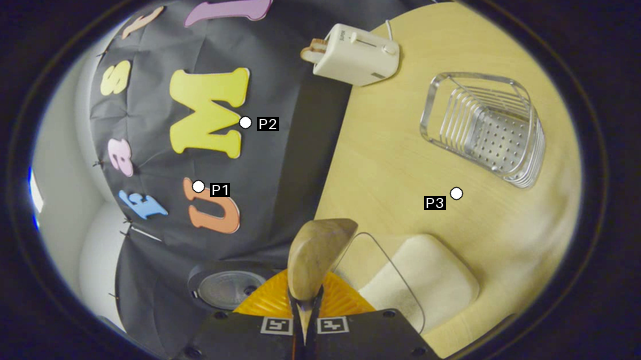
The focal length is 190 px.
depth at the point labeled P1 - 71.7 centimetres
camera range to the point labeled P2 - 58.9 centimetres
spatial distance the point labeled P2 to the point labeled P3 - 62.9 centimetres
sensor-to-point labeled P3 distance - 22.9 centimetres
